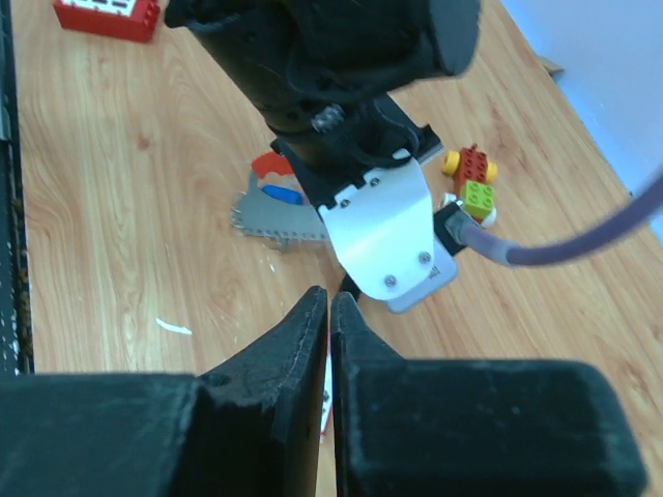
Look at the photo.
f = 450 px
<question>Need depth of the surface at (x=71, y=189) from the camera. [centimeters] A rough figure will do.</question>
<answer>45 centimeters, roughly.</answer>
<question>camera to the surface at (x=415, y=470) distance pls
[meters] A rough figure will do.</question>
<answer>The surface at (x=415, y=470) sits about 0.03 meters away.</answer>
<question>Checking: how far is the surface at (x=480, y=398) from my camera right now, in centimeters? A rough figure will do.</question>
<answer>Maybe 3 centimeters.</answer>
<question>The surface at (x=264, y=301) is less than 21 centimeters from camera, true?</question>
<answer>nope</answer>
